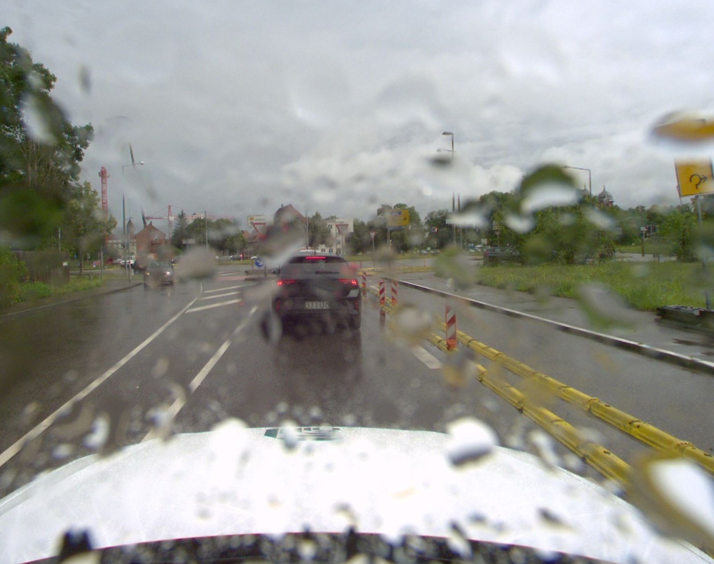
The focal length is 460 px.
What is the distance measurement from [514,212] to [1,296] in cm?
2791

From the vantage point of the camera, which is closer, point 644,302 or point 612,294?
point 644,302

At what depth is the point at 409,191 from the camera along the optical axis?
31563 mm

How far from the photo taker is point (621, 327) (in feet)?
29.6

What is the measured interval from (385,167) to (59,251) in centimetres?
2058

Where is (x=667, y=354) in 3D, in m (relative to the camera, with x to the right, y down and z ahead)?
(4.13, 0.95, 7.01)

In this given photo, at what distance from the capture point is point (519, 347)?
7.55 metres

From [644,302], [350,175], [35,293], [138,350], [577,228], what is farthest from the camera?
[577,228]

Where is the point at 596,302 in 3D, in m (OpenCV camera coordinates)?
(5.77, 0.47, 12.40)

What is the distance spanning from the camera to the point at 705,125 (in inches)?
344

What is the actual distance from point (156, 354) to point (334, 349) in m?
3.23

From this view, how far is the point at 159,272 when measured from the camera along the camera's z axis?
88.4 ft

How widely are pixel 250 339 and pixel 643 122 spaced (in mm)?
7862

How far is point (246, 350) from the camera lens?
8345 mm

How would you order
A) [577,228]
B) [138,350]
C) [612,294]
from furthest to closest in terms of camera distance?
[577,228] → [612,294] → [138,350]

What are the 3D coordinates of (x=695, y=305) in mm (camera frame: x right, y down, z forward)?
(6673, 426, 10378)

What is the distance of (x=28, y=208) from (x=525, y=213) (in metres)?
28.2

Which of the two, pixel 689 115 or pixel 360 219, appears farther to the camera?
pixel 360 219

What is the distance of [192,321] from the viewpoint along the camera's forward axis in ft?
34.5

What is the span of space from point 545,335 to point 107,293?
64.7 feet

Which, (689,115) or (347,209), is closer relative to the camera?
(689,115)

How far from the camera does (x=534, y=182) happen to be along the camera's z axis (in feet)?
104

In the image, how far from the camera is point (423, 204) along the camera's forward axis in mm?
31754
